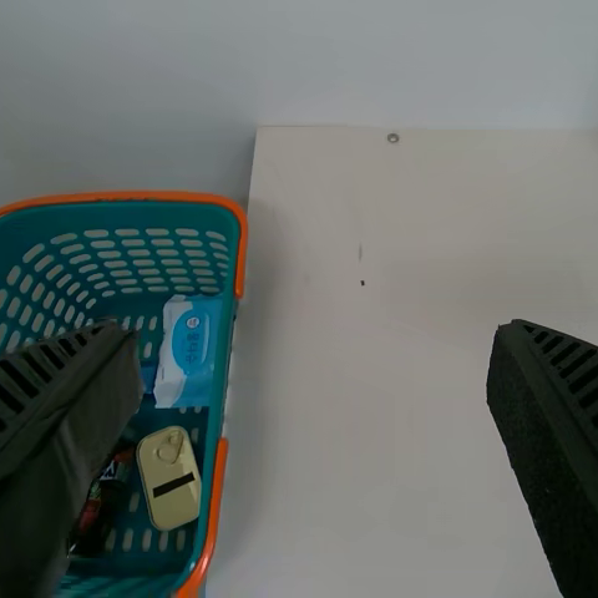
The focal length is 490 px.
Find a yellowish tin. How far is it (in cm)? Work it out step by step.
Position in the image: (168, 477)
Opposite edges: (159, 431), (181, 526)
Span in the image = √((181 − 159)² + (526 − 431)²) = 98 px
True span ≈ 9.9 cm
Depth = focal length × true span ÷ span in the image = 490 × 9.9 ÷ 98 = 49.5 cm
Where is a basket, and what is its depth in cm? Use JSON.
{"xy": [219, 361], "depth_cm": 40.7}
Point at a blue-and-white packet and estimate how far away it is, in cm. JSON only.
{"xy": [189, 349], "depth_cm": 56.4}
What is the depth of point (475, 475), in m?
0.421
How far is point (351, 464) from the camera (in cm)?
42.4
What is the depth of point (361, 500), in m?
0.411
